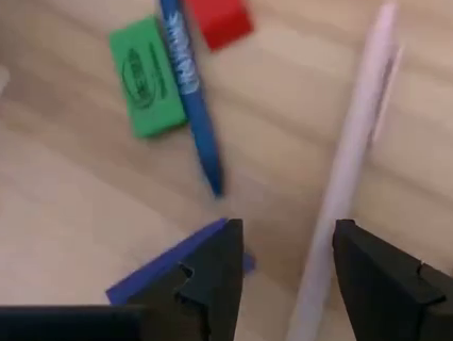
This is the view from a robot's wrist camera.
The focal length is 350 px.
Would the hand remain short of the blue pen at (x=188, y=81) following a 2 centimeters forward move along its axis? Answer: Yes.
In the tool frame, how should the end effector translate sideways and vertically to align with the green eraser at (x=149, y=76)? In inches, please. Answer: Left 2.1 inches / up 1.7 inches.
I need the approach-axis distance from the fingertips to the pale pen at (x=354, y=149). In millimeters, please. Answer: 21 millimeters.
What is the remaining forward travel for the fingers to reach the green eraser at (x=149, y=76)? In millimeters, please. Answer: 39 millimeters.
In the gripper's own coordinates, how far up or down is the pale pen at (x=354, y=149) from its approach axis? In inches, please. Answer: Up 0.8 inches.
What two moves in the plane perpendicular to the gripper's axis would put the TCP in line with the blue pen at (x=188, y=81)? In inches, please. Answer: Left 1.4 inches / up 1.7 inches.
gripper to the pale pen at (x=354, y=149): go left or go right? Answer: Right.
